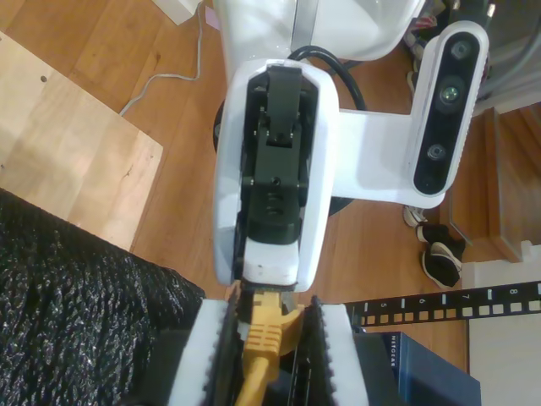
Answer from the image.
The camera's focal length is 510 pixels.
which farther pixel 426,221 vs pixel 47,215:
pixel 426,221
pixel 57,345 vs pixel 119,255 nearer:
pixel 57,345
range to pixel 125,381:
51.7cm
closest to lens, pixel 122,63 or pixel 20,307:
pixel 20,307
